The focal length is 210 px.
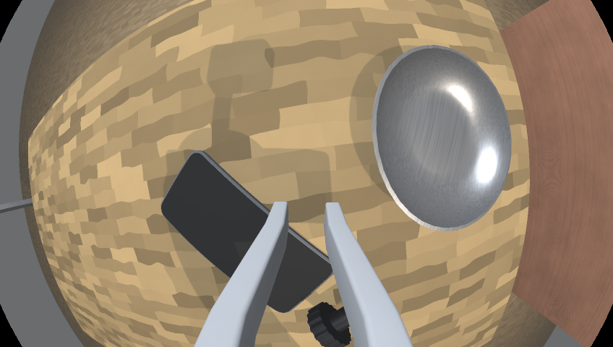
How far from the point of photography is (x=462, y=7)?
14.4cm

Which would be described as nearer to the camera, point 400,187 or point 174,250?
point 400,187

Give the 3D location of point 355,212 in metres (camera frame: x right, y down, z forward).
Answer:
(0.040, 0.032, 0.164)

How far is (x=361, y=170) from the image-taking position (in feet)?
0.531

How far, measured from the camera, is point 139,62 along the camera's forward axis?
0.156 metres

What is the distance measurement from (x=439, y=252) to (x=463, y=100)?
150mm

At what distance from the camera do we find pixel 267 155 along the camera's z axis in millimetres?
162

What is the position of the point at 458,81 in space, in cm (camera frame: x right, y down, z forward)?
(13.9, -8.4, 14.1)

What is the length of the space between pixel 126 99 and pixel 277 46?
0.180 metres

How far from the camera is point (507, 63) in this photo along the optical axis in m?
0.147

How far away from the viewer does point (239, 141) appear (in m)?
0.162

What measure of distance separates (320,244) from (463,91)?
0.193m

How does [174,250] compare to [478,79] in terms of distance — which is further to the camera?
[174,250]

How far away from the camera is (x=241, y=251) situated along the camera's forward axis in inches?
6.31

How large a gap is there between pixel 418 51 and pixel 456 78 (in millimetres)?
53

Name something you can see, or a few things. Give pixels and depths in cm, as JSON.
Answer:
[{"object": "phone", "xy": [234, 227], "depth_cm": 15.9}, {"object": "bowl", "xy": [441, 137], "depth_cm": 15.4}, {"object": "bolt", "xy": [329, 325], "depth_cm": 13.7}]

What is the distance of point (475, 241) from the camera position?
165 millimetres
